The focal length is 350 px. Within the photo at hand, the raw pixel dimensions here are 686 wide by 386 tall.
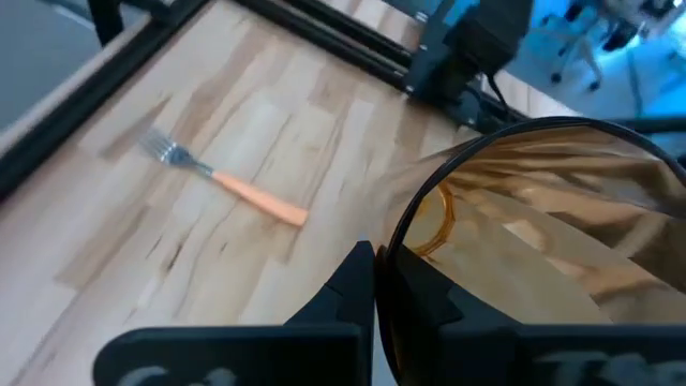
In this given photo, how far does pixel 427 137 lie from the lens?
0.516 metres

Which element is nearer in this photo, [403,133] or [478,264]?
[478,264]

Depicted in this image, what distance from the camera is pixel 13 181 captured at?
30.3 centimetres

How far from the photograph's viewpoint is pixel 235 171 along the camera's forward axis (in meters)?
0.389

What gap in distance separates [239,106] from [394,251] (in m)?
0.386

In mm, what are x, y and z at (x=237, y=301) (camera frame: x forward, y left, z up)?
(331, 104, -101)

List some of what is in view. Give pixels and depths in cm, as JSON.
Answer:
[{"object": "fork", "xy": [220, 179], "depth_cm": 37.2}]

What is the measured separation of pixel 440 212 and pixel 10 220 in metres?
0.360

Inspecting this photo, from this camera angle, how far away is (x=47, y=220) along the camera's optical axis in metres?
0.306

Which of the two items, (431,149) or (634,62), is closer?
(431,149)

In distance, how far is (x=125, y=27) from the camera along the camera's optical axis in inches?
16.51

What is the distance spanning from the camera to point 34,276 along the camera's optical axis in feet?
0.939

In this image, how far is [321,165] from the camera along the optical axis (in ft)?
1.413

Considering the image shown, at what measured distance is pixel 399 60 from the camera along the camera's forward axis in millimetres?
551

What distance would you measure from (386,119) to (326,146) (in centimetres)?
11.2

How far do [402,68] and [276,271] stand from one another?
1.224 feet

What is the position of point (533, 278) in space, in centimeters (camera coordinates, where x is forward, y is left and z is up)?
(14.1, -7.6, -3.3)

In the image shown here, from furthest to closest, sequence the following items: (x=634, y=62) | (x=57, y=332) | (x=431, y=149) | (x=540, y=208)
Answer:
(x=634, y=62)
(x=431, y=149)
(x=57, y=332)
(x=540, y=208)
